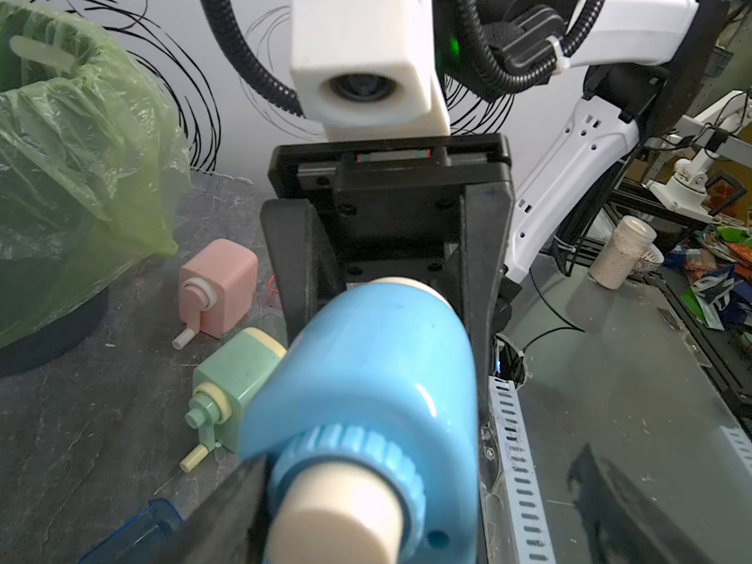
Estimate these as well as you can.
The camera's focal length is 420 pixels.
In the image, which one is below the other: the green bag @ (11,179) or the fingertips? the fingertips
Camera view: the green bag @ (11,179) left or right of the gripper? left
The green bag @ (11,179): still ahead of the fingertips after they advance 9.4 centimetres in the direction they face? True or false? true
